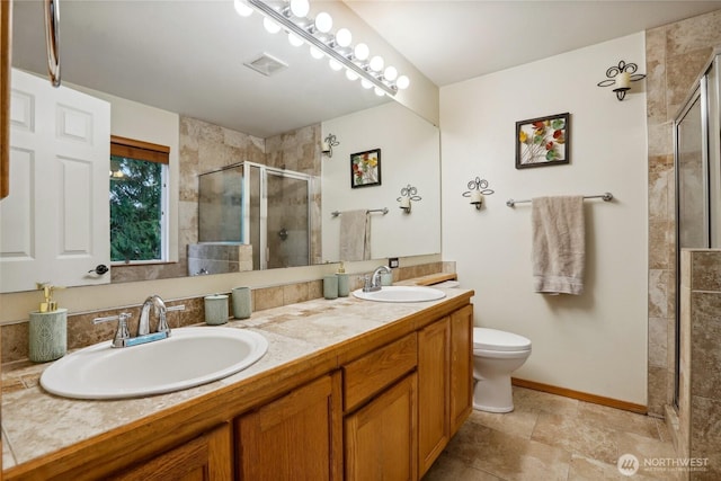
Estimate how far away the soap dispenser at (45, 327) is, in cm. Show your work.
Edges: (48, 283), (47, 362)
Real size ~ 18.4 cm
Size in the image = sqrt((48 - 47)**2 + (362 - 283)**2) = 79 px
Focal length ~ 330 px
Depth = focal length * real size / size in the image = 330 * 18.4 / 79 = 76.9 cm
